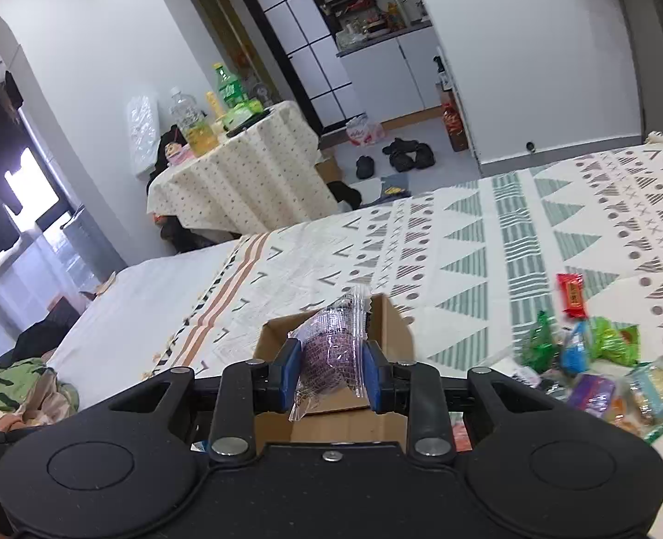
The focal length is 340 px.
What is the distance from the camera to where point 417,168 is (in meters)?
1.88

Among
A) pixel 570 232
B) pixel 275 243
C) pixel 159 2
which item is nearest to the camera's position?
pixel 570 232

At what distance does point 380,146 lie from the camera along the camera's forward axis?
7.849 feet

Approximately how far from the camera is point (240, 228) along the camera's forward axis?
3.215 feet

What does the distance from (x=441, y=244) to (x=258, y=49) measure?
10.768ft

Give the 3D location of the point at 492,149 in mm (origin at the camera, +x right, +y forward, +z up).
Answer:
(763, 1444, 568)

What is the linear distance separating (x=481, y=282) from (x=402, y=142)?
185.5 centimetres

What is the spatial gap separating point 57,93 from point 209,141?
3.791ft

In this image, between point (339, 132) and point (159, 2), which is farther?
point (339, 132)

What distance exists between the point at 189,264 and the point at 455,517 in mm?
1031

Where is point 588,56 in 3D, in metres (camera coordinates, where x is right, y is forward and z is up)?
(1.118, 0.963, 0.919)

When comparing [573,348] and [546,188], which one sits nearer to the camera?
[573,348]

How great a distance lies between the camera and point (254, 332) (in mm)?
579

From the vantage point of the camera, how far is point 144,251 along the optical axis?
1624 mm

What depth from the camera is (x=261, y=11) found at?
2.60 metres

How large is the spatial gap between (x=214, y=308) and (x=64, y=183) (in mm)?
2682

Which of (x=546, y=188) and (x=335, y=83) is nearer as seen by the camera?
(x=546, y=188)

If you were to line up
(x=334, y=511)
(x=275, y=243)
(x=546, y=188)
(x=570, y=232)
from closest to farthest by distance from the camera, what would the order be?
(x=334, y=511)
(x=570, y=232)
(x=546, y=188)
(x=275, y=243)

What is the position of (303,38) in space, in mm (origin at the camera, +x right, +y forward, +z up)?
(-270, 2734, 2177)

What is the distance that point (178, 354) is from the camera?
2.053 ft

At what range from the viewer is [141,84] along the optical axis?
153.9cm

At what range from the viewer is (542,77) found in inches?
44.27

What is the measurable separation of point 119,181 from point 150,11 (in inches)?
37.94
